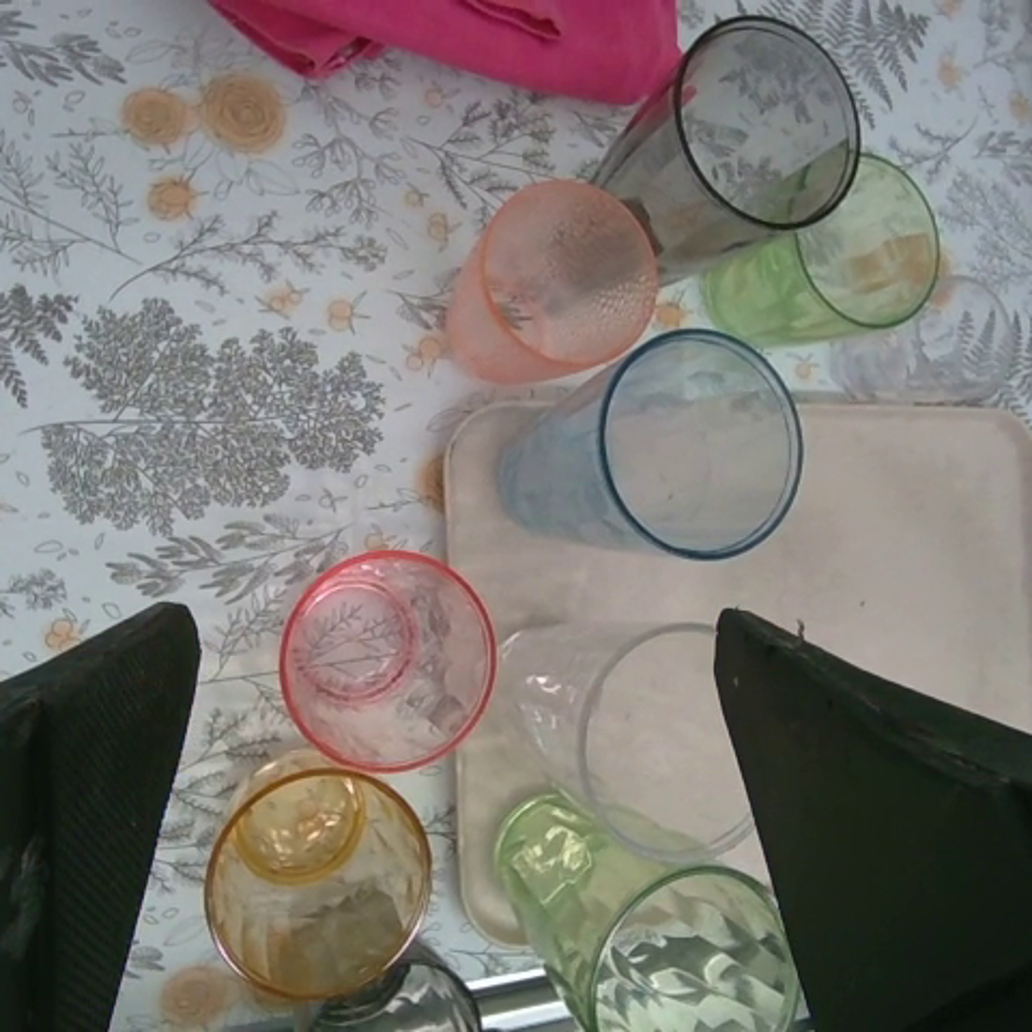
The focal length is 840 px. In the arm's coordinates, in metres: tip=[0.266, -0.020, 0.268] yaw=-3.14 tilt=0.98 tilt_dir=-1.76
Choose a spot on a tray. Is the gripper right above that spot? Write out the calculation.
Tray: at (906, 560)
Spot straight below the gripper: (307, 602)
Error right in the picture ~ 0.349 m
Error up in the picture ~ 0.023 m
Picture right, in the arm's axes = (cos(yaw), sin(yaw)) = (cos(-3.14), sin(-3.14)) = (-1.000, -0.002)
Picture up, in the arm's axes = (-sin(yaw), cos(yaw)) = (0.002, -1.000)
Move = error right * picture right + error up * picture up = 0.349 * (-1.000, -0.002) + 0.023 * (0.002, -1.000) = (-0.349, -0.024) m
New position = tip + move = (0.266, -0.020) + (-0.349, -0.024) = (-0.083, -0.044) m
Length of the move = sqrt((-0.349)**2 + (-0.024)**2) = 0.350 m
Lined up (within 0.02 m)? 0.350 >= 0.02, so no
